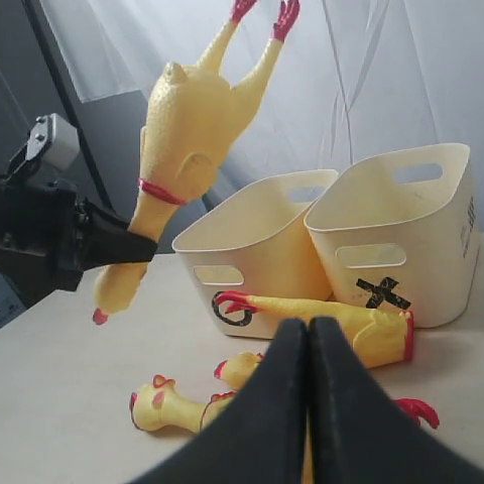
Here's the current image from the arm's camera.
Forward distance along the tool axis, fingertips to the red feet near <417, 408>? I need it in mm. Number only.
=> 213
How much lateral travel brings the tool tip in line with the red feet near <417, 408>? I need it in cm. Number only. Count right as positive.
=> 8.7
